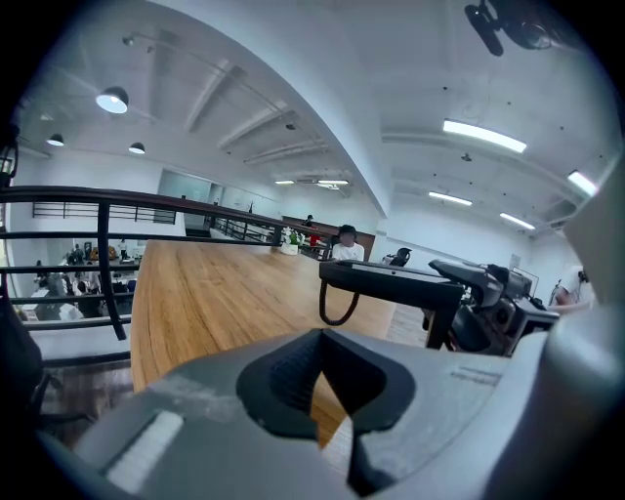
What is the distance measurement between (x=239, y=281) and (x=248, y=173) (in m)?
6.76

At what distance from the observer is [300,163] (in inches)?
193.35

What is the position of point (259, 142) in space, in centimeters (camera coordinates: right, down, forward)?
(-181.9, -361.7, 400.3)

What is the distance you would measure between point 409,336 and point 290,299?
6.568ft

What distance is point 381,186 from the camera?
319.3 cm

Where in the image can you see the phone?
(392, 277)

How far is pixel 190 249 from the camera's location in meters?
0.57

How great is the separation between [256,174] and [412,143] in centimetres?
558.4

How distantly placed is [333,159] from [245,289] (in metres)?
4.77

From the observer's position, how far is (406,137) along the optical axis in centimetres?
224.4

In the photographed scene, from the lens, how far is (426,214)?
159.23 inches

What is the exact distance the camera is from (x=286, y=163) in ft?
16.89

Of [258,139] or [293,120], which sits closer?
[293,120]

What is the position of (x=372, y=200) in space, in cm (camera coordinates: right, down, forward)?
(140.9, -127.1, 337.4)

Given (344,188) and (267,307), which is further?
(344,188)

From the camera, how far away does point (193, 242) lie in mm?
679

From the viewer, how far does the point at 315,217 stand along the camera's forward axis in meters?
5.80

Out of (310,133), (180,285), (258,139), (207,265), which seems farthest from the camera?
(258,139)
